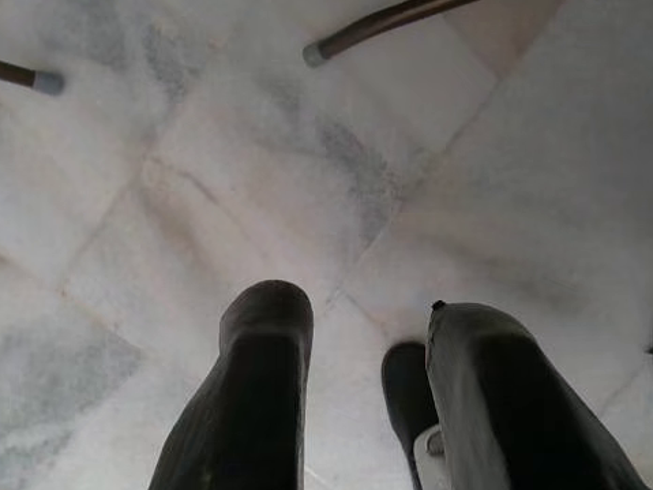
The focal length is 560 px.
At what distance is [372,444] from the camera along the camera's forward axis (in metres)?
0.653

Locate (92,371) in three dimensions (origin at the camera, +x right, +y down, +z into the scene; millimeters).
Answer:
(-290, 157, 680)

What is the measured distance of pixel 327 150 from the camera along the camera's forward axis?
66.6 cm

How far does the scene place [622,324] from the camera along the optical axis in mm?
641

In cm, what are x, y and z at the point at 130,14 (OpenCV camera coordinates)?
(-24.3, -28.5, 68.7)

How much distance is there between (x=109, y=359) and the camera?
67.8 cm

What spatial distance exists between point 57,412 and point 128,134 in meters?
0.357

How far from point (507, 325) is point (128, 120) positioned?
678 millimetres

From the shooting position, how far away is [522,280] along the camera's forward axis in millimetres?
649

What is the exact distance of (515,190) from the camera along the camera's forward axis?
0.651m

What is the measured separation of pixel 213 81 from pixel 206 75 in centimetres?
1.1

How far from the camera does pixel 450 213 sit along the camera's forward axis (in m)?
0.655

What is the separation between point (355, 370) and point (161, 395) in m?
0.239

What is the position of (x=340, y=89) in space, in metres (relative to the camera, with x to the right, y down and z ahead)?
(0.016, -0.185, 0.666)

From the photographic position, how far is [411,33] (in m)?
0.662

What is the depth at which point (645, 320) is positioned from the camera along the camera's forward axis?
0.640m

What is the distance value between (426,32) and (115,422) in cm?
60.4

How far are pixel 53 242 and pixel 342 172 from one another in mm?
368
